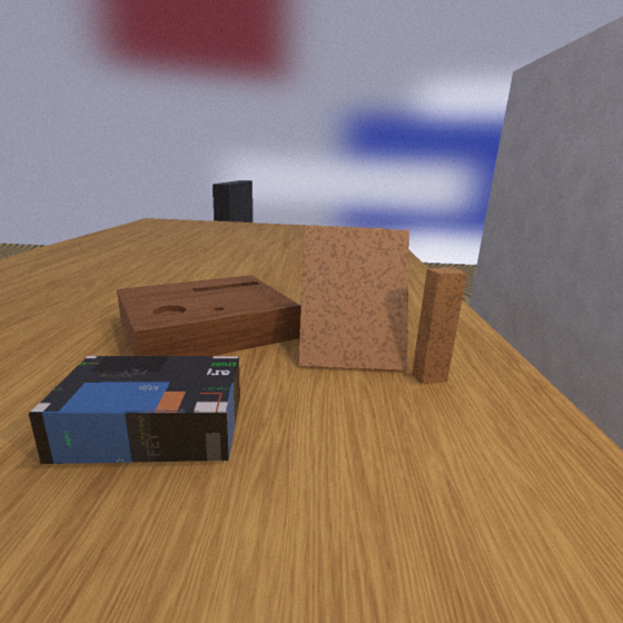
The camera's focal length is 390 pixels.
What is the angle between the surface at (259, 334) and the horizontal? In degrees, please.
~90 deg
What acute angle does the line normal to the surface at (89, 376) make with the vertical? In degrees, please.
~0 deg
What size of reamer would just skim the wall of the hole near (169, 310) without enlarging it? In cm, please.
~3cm
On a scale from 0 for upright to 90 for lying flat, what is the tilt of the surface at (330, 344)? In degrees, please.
~26 deg
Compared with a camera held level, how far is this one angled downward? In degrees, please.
~20 deg
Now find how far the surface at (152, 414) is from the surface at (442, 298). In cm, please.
~24cm
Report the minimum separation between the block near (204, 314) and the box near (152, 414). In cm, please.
~4cm
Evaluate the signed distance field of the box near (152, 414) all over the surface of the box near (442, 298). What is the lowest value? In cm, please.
~16cm
